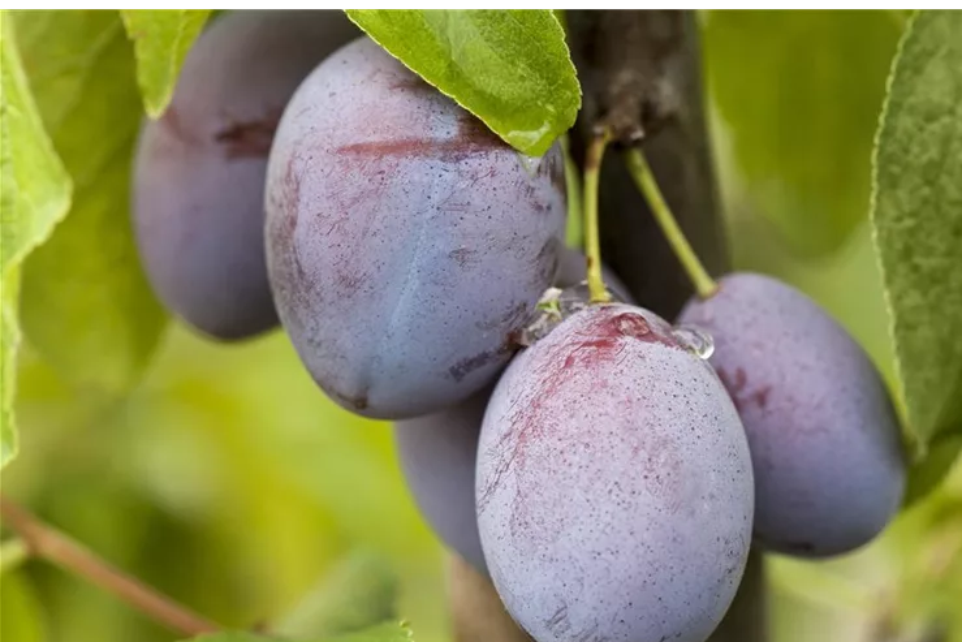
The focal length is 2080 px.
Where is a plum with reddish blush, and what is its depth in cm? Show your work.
Position in the image: (404, 236)
Edge pixels: (362, 38), (440, 408)
Apparent size = √((440 − 362)² + (408 − 38)²) = 378 px
Physical size ≈ 4.8 cm
Distance from the camera = focal length × physical size / apparent size = 2080 × 4.8 / 378 = 26.4 cm
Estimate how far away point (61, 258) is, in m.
0.331
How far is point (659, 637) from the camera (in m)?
0.253
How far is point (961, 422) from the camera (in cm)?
30.7
